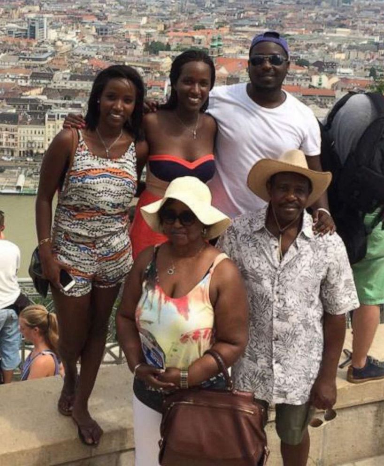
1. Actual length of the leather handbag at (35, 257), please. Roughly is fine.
0.6 meters.
